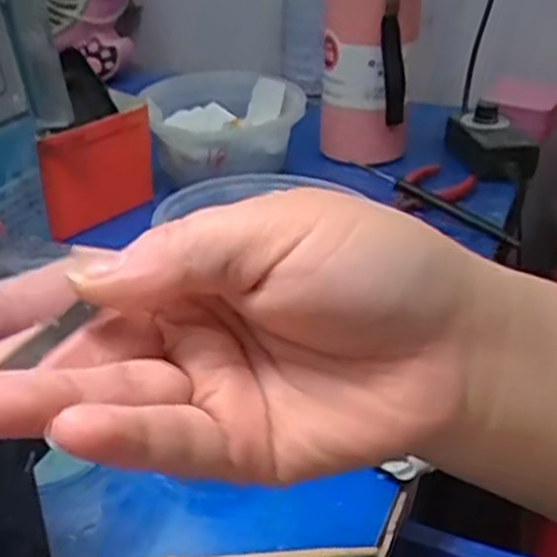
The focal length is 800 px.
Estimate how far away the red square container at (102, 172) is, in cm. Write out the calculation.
Opposite edges: (41, 189), (151, 153)
Real size ≈ 8.5 cm
Size in pixels = √((151 - 41)² + (189 - 153)²) = 116 px
Distance from the camera = focal length × real size / size in pixels = 800 × 8.5 / 116 = 58.6 cm
